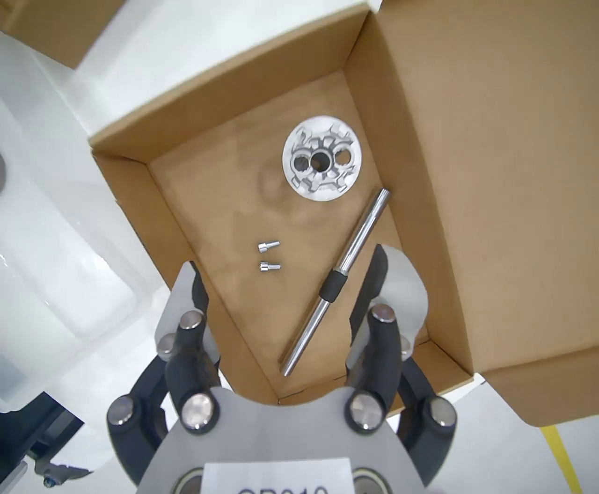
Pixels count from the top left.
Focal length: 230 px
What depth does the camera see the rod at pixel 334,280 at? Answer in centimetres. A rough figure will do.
23 cm
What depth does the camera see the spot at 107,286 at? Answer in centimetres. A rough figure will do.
24 cm
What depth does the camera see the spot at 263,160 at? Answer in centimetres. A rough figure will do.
21 cm
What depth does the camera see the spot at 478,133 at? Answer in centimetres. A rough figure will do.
15 cm
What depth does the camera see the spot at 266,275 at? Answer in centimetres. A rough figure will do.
24 cm
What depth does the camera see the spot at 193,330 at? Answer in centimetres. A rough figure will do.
8 cm
